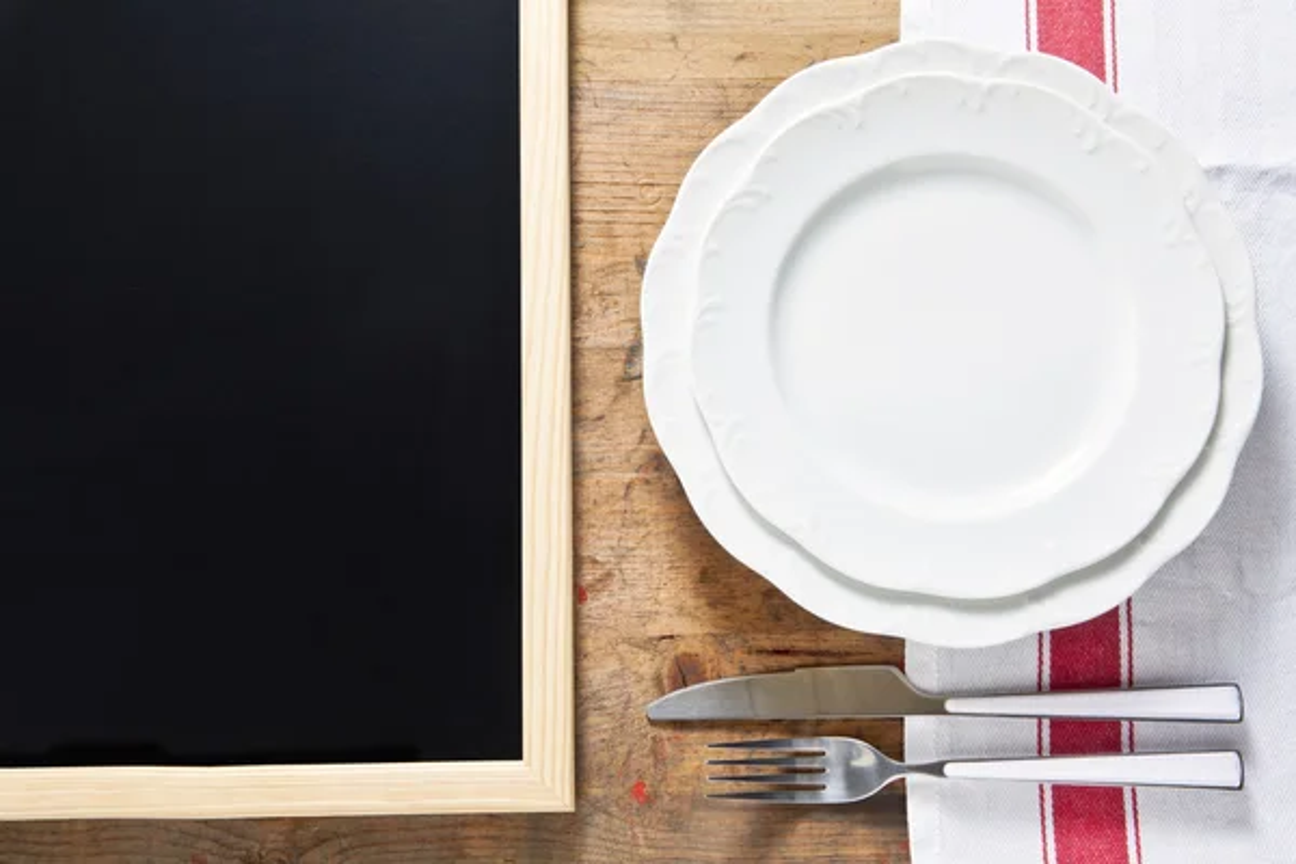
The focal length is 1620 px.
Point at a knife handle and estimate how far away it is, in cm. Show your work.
Location: (1111, 705)
Opposite edges: (945, 705), (1240, 703)
Apparent size = √((1240 - 945)² + (705 - 703)²) = 295 px
True size ≈ 11.6 cm
Depth = focal length × true size / apparent size = 1620 × 11.6 / 295 = 63.7 cm
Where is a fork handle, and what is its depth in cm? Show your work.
Location: (1109, 770)
Opposite edges: (938, 767), (1240, 770)
Apparent size = √((1240 - 938)² + (770 - 767)²) = 302 px
True size ≈ 11.8 cm
Depth = focal length × true size / apparent size = 1620 × 11.8 / 302 = 63.3 cm
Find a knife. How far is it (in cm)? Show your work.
Location: (912, 700)
Opposite edges: (657, 700), (1240, 705)
Apparent size = √((1240 - 657)² + (705 - 700)²) = 583 px
True size ≈ 23.1 cm
Depth = focal length × true size / apparent size = 1620 × 23.1 / 583 = 64.2 cm
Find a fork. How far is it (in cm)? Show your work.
Location: (875, 770)
Opposite edges: (707, 778), (1238, 770)
Apparent size = √((1238 - 707)² + (778 - 770)²) = 531 px
True size ≈ 21.0 cm
Depth = focal length × true size / apparent size = 1620 × 21.0 / 531 = 64.1 cm
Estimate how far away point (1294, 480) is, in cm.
64.7
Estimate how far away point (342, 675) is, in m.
0.643
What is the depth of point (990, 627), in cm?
60.3
